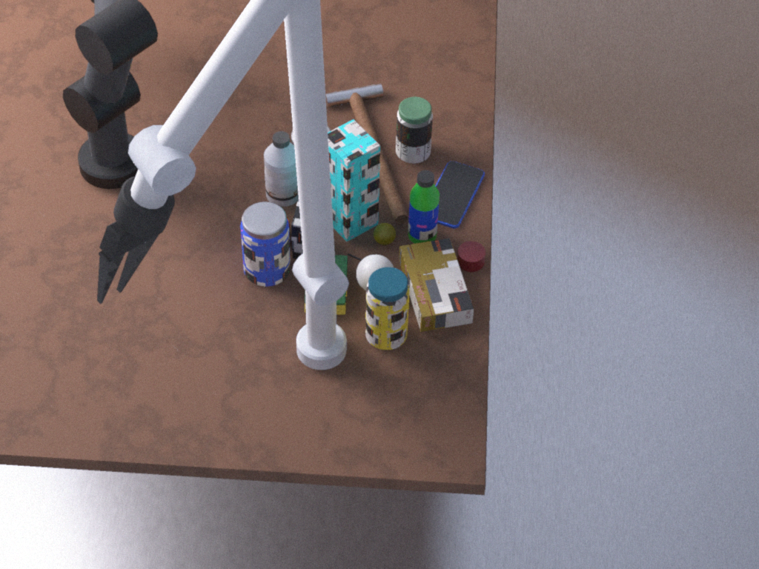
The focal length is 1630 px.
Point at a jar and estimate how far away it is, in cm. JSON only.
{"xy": [265, 244], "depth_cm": 274.8}
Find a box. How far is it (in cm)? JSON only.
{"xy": [353, 179], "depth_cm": 279.6}
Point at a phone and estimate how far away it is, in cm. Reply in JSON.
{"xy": [456, 192], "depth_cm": 298.1}
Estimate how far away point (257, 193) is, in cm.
298.0
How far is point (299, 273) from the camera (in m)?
2.591
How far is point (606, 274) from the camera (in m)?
4.021
